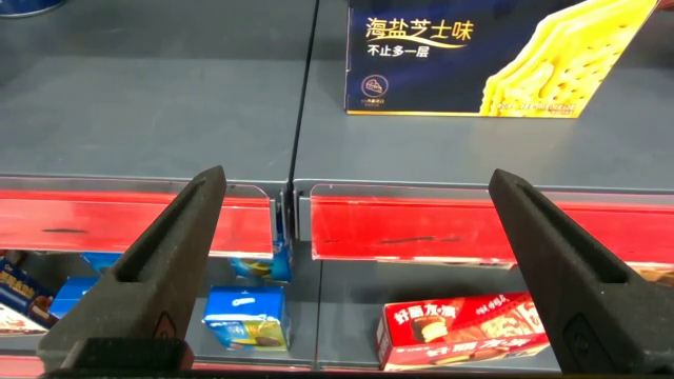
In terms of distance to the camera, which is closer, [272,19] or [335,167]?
[335,167]

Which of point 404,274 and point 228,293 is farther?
point 404,274

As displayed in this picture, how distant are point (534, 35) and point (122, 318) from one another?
0.778 feet

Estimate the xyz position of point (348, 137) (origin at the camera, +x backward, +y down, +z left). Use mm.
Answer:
(-231, -35, -9)

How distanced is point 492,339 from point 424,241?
33.4 centimetres

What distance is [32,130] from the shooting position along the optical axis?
0.237 m

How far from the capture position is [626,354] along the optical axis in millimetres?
65

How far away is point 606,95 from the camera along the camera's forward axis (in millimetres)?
258

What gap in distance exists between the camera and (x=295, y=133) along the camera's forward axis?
0.235 m

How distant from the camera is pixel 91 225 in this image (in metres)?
0.210

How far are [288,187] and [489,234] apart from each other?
12.6 centimetres

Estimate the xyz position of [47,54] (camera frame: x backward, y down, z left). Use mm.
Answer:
(-298, -119, 252)

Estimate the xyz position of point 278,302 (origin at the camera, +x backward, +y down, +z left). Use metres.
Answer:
(-0.464, 0.154, 0.077)

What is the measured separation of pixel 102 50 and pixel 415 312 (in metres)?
0.464

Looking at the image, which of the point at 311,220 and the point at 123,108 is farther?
the point at 123,108

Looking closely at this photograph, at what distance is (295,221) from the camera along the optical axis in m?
0.214

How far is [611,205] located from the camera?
202 millimetres

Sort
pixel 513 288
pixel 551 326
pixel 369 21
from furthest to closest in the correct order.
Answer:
pixel 513 288, pixel 369 21, pixel 551 326

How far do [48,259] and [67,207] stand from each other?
1.630ft

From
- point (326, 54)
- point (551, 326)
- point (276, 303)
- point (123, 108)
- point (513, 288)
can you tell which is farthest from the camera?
point (513, 288)

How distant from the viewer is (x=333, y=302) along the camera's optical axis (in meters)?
0.590

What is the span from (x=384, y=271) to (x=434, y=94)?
44.4 cm

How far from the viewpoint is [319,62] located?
0.285m
